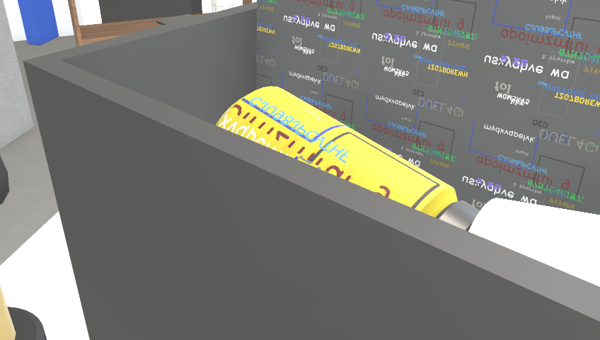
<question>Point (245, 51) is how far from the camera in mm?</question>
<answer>Around 379 mm.</answer>
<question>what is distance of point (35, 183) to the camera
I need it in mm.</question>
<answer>1811 mm from the camera.</answer>
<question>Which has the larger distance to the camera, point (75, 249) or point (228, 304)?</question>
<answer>Point (75, 249) is the farther one.</answer>
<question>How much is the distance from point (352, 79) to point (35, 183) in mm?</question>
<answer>Somewhere around 1730 mm.</answer>
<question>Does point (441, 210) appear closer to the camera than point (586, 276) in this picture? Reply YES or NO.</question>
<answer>NO</answer>
